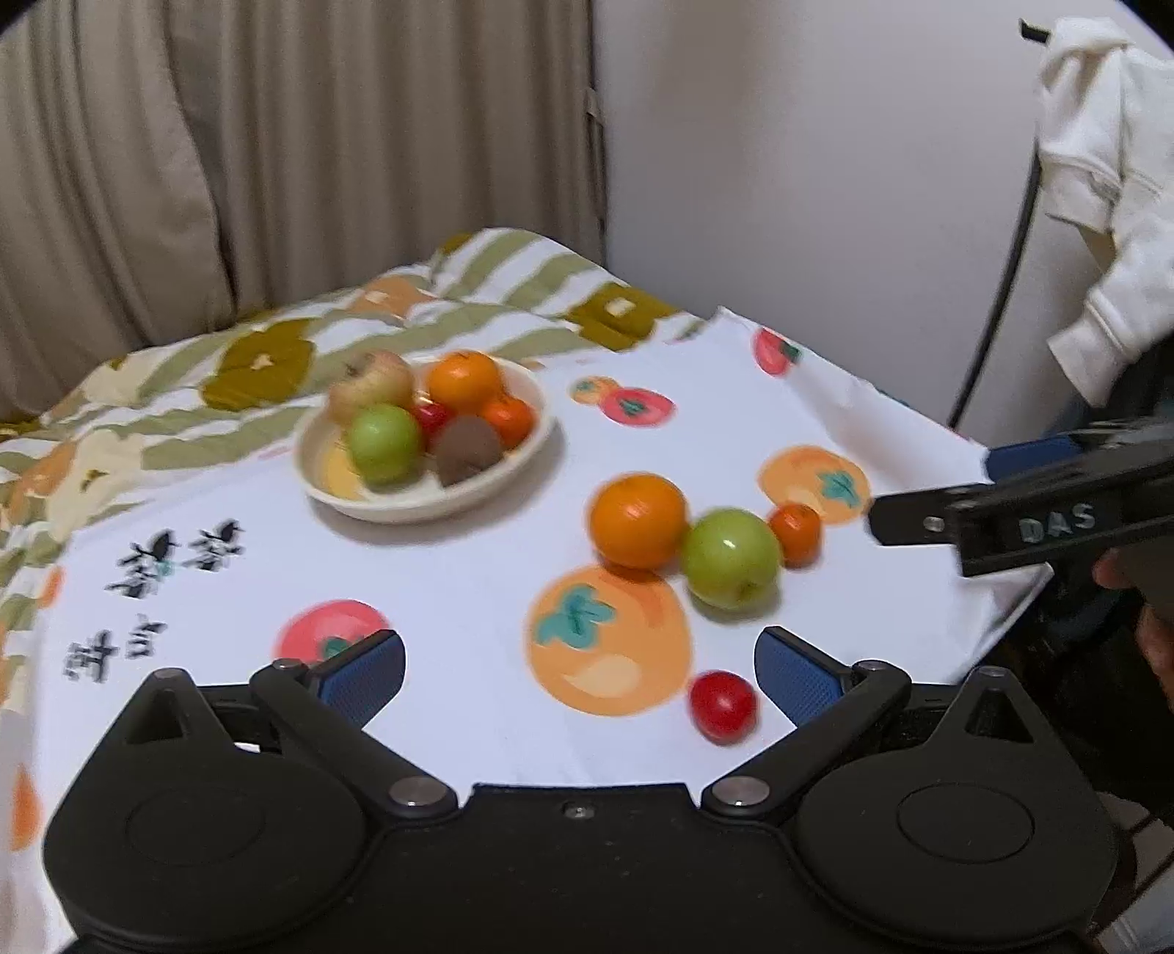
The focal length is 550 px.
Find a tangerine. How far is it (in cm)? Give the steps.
Pixel: (637, 521)
Edge pixels: (588, 521), (687, 521)
Apparent size = 687 - 588 = 99 px
Physical size ~ 5.5 cm
Distance = focal length * physical size / apparent size = 550 * 5.5 / 99 = 30.6 cm
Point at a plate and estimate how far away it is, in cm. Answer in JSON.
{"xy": [320, 455], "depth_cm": 39.1}
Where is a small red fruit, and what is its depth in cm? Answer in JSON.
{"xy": [723, 704], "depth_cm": 22.7}
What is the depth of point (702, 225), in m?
1.098
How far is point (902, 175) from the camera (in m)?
0.621
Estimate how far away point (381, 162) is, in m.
1.115
